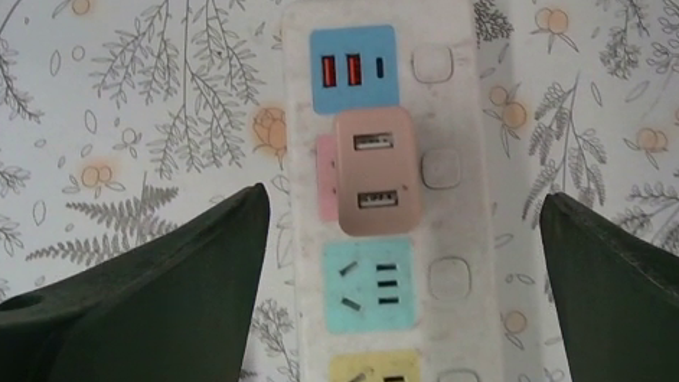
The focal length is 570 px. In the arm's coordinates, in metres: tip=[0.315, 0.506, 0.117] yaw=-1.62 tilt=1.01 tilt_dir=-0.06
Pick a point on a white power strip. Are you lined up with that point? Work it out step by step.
White power strip: pixel (397, 294)
Where the gripper would land if it went straight down: (403, 204)
Gap right in the image ≈ -0.002 m
Gap up in the image ≈ -0.033 m
Image right, in the arm's axes = (cos(yaw), sin(yaw)) = (cos(-1.62), sin(-1.62)) = (-0.049, -0.999)
Image up, in the arm's axes = (-sin(yaw), cos(yaw)) = (0.999, -0.049)
Move = gap right × image right + gap up × image up = -0.002 × (-0.049, -0.999) + (-0.033) × (0.999, -0.049) = (-0.033, 0.004) m
Target = tip + move = (0.315, 0.506) + (-0.033, 0.004) = (0.282, 0.510) m
Distance to move = √((-0.033)² + 0.004²) = 0.033 m
Lined up (within 0.02 m)? 0.033 ≥ 0.02, so no
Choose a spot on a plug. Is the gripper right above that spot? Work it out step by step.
Plug: pixel (376, 143)
Where the gripper would land if it went straight down: (403, 204)
Gap right in the image ≈ -0.009 m
Gap up in the image ≈ 0.019 m
Image right, in the arm's axes = (cos(yaw), sin(yaw)) = (cos(-1.62), sin(-1.62)) = (-0.049, -0.999)
Image up, in the arm's axes = (-sin(yaw), cos(yaw)) = (0.999, -0.049)
Move = gap right × image right + gap up × image up = -0.009 × (-0.049, -0.999) + 0.019 × (0.999, -0.049) = (0.019, 0.008) m
Target = tip + move = (0.315, 0.506) + (0.019, 0.008) = (0.334, 0.514) m
Distance to move = √(0.019² + 0.008²) = 0.021 m
Lined up (within 0.02 m)? 0.021 ≥ 0.02, so no
